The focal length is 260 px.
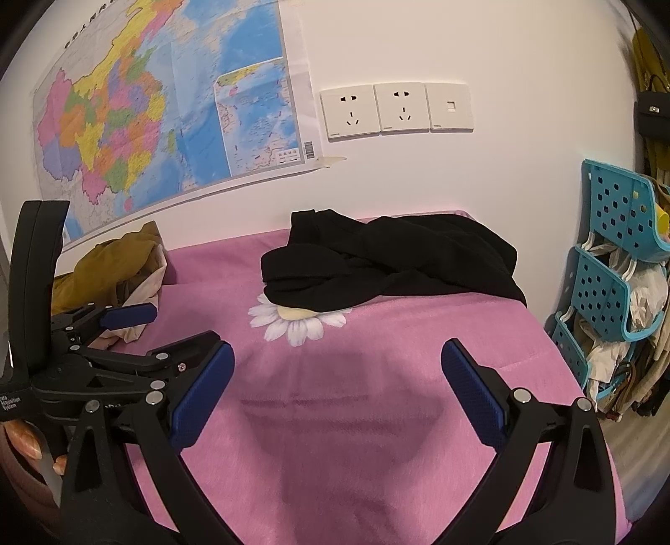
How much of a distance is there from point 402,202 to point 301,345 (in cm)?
28.6

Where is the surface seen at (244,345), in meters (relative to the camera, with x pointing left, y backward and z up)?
(0.111, -0.284, -0.087)

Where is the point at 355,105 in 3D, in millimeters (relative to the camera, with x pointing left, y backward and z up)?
(-27, -334, 257)

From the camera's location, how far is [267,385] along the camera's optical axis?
0.228m

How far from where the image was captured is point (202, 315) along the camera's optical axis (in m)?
0.340

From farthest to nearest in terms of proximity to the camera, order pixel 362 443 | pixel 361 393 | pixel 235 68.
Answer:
pixel 235 68
pixel 361 393
pixel 362 443

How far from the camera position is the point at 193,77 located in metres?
0.295

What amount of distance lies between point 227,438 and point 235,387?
0.061m

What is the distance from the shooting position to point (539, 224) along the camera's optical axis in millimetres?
416

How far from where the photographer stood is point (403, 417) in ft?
0.572

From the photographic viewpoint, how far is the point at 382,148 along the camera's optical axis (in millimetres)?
370

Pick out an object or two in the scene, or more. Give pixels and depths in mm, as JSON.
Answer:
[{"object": "pink cloth", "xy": [398, 348], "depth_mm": 236}, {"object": "crumpled black garment", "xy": [390, 262], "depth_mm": 313}]

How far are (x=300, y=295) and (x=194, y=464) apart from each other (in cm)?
23.7

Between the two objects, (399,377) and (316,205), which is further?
(316,205)

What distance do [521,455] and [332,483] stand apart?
148mm

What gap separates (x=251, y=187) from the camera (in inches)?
15.96

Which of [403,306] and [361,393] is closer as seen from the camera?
[361,393]

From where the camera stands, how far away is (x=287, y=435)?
0.177 metres
